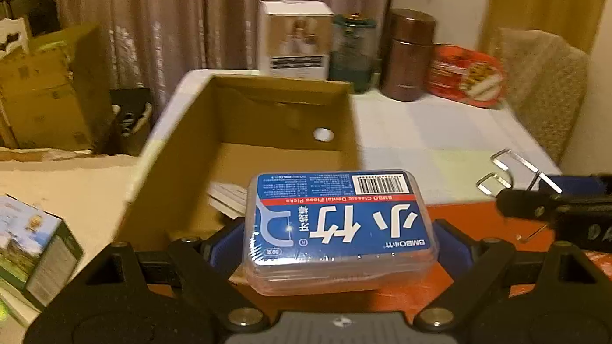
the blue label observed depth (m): 0.13
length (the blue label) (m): 0.07
